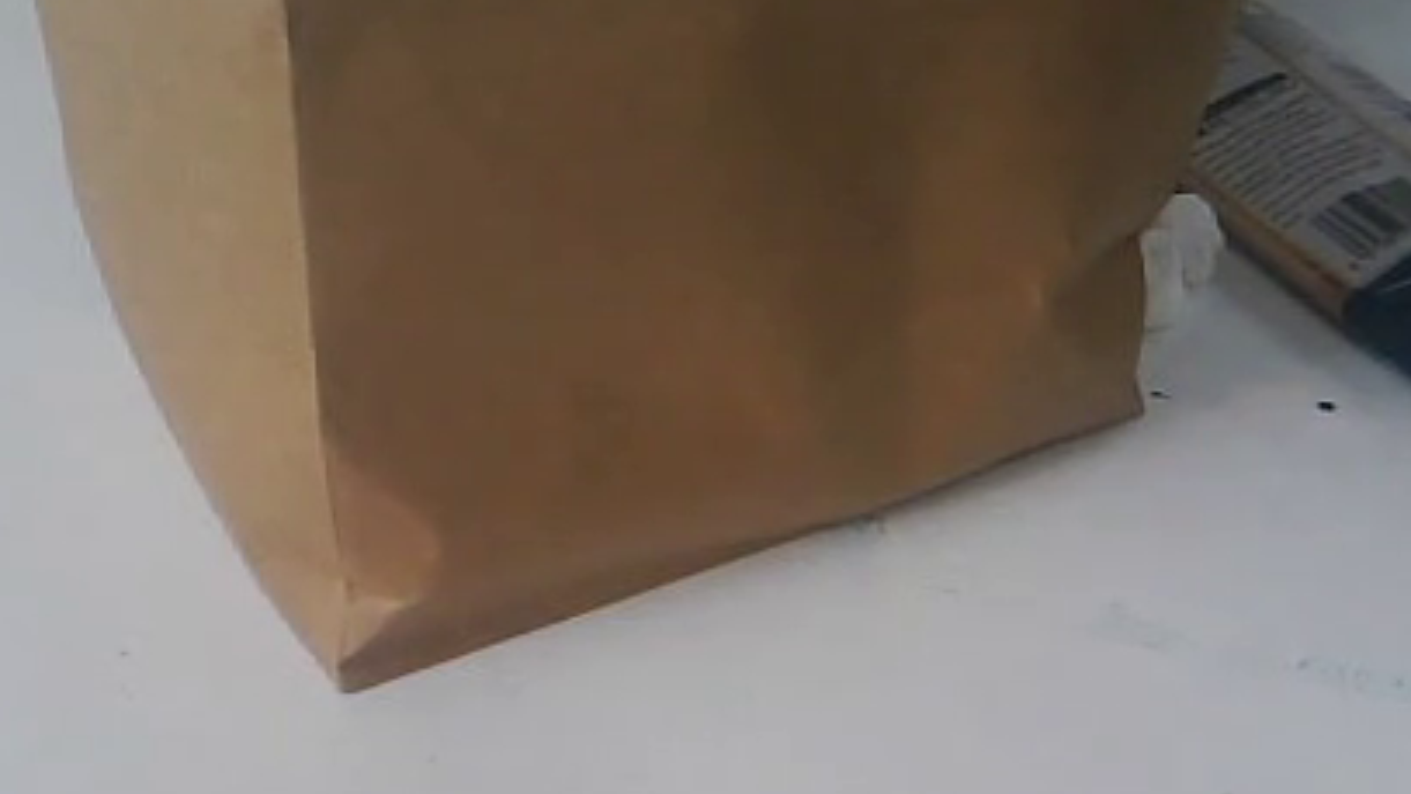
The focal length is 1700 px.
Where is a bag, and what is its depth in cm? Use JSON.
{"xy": [656, 223], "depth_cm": 28.1}
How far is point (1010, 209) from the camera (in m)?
0.324
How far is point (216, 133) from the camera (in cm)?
27.2
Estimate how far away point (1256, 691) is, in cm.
35.3
